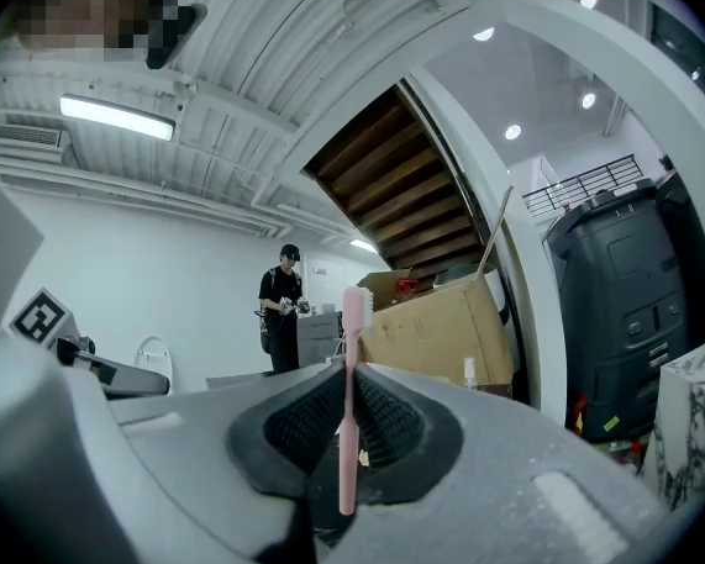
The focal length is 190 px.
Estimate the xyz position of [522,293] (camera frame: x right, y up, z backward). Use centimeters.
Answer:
(63.2, -4.7, -55.2)

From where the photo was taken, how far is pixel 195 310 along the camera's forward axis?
5.869 feet

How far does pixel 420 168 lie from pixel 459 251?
1145 millimetres

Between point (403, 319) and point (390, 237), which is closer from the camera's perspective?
point (403, 319)

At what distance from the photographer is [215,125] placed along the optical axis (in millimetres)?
1154

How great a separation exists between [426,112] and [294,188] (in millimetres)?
1622

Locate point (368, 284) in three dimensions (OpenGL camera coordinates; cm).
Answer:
(6.4, -1.0, -73.8)

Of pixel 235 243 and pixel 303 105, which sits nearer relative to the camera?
pixel 303 105

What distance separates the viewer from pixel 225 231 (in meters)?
2.238

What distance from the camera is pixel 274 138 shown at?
4.874 feet

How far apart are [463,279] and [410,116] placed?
57.31 inches

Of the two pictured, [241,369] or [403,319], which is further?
[241,369]

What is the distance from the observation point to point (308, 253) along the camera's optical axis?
3187mm

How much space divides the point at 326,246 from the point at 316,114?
2482 mm

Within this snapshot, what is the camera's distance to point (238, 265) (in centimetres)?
229.8

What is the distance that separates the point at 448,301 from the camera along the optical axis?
0.449 metres

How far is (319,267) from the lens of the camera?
330.2 centimetres

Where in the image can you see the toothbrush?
(347, 475)
